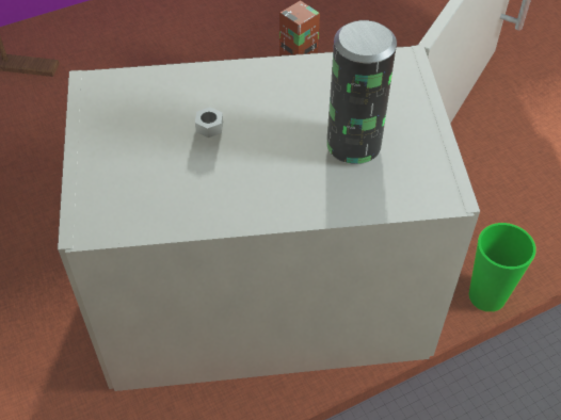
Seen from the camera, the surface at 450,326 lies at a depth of 0.98 metres.
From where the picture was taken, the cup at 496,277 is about 0.92 metres away.
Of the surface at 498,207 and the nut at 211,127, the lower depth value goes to the nut at 211,127.
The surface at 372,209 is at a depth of 0.74 metres.
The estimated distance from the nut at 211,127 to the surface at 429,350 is 0.37 metres.
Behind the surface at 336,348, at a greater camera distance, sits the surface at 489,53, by 0.35 metres.
